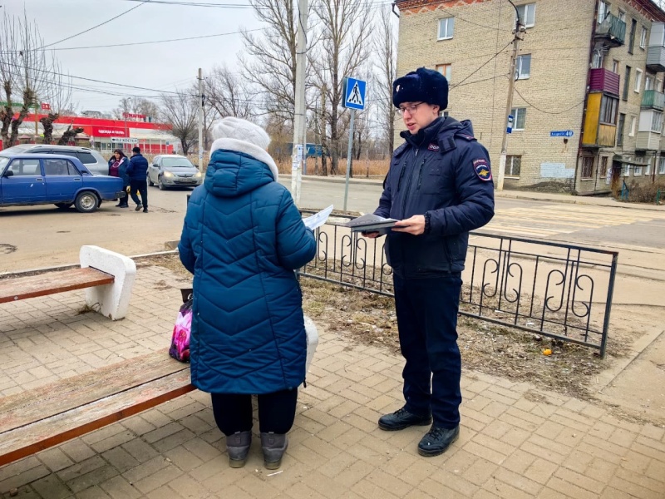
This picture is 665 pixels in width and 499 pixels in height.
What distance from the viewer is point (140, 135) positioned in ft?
202

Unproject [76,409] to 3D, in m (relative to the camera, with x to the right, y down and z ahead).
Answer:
(-1.21, 0.76, 2.41)

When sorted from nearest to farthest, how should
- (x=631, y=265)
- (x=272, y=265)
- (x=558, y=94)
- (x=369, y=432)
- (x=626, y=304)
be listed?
(x=272, y=265), (x=369, y=432), (x=626, y=304), (x=631, y=265), (x=558, y=94)

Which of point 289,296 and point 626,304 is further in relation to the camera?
point 626,304

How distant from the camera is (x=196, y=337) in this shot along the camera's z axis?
99.7 inches

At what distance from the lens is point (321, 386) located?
3670 mm

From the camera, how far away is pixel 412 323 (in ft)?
9.81

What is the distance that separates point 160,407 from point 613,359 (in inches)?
142

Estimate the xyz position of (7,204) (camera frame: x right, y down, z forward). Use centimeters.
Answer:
(-778, -108, 1221)

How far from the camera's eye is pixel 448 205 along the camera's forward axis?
8.92 ft

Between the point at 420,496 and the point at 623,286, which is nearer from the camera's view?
the point at 420,496

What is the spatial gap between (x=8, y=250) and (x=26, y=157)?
188 inches

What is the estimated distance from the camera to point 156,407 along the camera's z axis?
10.8 ft

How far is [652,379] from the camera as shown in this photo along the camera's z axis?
393cm

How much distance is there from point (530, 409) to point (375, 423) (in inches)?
42.5

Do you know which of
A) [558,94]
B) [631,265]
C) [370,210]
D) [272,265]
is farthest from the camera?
[558,94]

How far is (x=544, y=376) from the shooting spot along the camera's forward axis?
154 inches

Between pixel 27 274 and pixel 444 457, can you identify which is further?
pixel 27 274

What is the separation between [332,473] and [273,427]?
1.27 feet

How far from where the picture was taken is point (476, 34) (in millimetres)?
29859

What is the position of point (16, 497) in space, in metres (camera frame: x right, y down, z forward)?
(-1.50, 1.17, 2.42)

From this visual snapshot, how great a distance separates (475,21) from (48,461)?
106 feet

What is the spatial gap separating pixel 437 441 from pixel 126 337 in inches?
115
